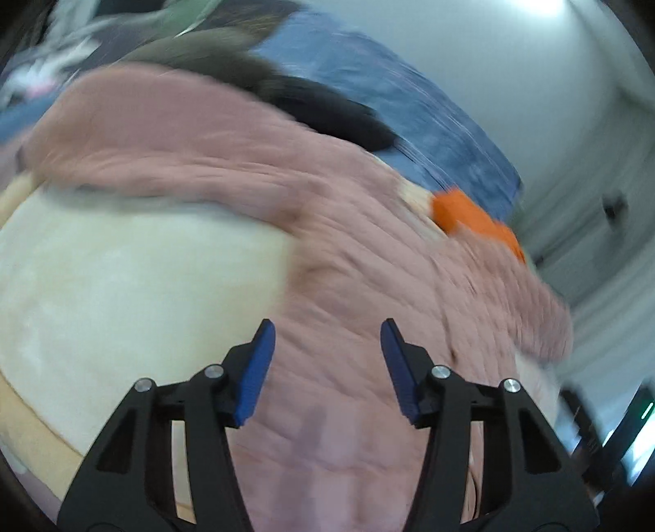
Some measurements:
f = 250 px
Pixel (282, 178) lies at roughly 9 in from the camera.
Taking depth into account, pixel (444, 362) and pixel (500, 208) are 51 in apart.
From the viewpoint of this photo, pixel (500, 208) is 45 in away.
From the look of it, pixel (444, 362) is 9 in from the camera.
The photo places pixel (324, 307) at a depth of 7 in.
